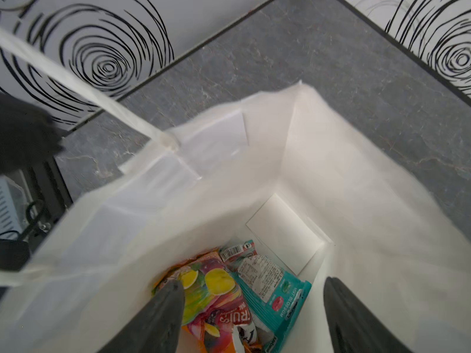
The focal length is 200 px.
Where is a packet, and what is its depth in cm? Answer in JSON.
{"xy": [216, 315], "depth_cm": 20.8}
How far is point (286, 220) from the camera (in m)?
0.333
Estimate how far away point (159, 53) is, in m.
0.471
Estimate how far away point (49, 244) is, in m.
0.086
